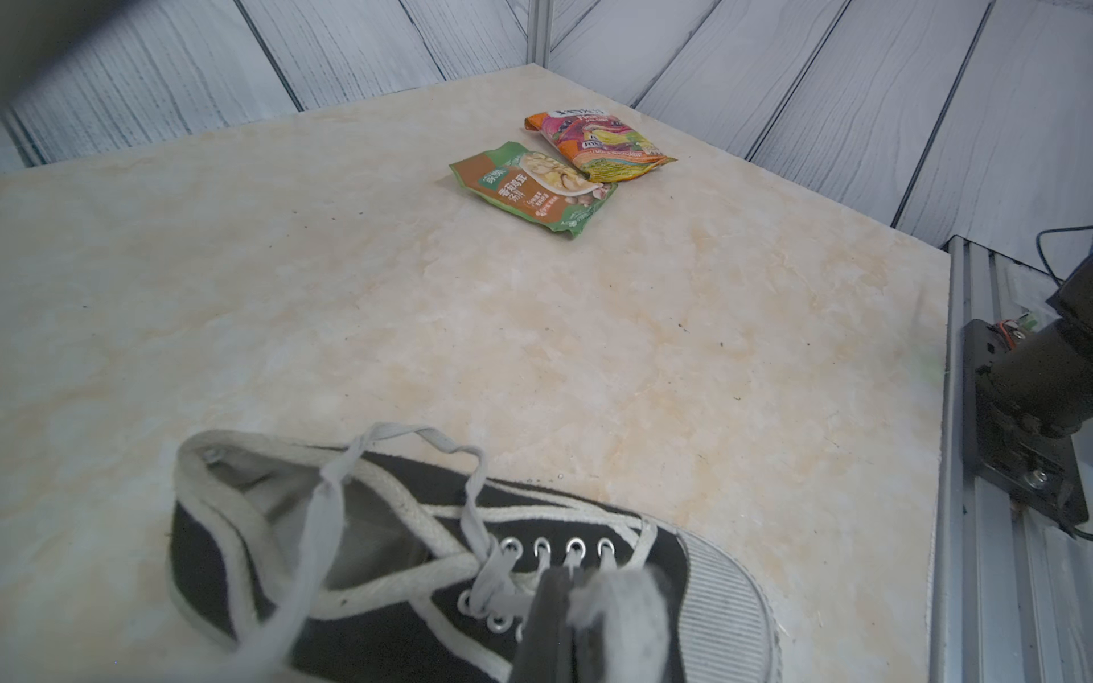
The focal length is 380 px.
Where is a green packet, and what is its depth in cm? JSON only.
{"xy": [533, 186], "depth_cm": 38.2}
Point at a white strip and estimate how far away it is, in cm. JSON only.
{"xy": [446, 632], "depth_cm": 11.2}
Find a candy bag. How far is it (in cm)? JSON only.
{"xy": [605, 148], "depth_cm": 43.1}
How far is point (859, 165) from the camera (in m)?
0.546
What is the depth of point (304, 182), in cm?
34.6
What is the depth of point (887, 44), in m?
0.483
